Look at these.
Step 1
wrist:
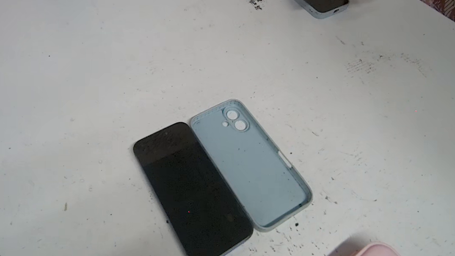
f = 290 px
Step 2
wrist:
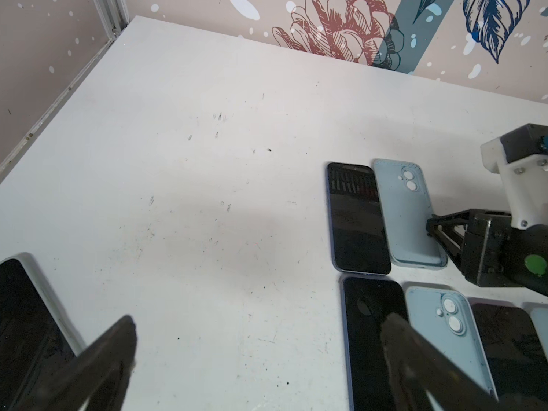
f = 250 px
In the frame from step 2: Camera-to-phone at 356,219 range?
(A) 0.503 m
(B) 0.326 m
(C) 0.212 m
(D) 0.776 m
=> B
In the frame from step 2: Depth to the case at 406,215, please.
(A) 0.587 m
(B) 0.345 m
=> B
